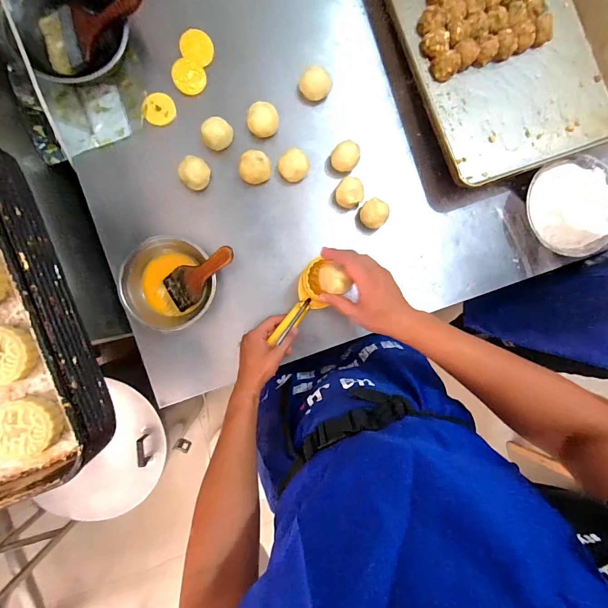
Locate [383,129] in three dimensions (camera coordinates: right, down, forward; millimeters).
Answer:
(156, -341, 635)

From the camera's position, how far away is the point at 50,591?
125.2cm

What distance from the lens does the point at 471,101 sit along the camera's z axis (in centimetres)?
62.8

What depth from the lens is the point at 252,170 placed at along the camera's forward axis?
587mm

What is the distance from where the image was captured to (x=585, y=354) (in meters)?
0.612

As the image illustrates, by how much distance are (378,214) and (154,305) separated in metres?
0.446

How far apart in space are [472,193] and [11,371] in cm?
78.7

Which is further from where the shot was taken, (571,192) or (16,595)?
(16,595)

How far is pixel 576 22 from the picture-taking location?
635mm

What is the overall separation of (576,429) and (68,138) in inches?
34.56

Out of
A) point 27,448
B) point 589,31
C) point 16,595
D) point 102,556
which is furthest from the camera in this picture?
point 102,556

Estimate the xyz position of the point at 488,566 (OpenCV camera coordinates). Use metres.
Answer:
(0.115, 0.162, 0.201)

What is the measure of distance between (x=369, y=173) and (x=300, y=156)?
0.145 metres

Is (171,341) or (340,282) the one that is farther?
(171,341)

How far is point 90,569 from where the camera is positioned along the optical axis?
1.359m

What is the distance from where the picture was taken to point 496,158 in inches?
24.41

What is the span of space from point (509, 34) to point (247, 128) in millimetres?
521

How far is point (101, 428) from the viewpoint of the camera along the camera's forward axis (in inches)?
15.38

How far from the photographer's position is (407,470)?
0.979ft

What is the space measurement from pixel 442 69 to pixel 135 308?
71.6 centimetres

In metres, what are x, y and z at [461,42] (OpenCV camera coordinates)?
(0.291, -0.484, 0.600)

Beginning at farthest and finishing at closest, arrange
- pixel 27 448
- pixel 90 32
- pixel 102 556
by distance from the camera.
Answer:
pixel 102 556 → pixel 90 32 → pixel 27 448
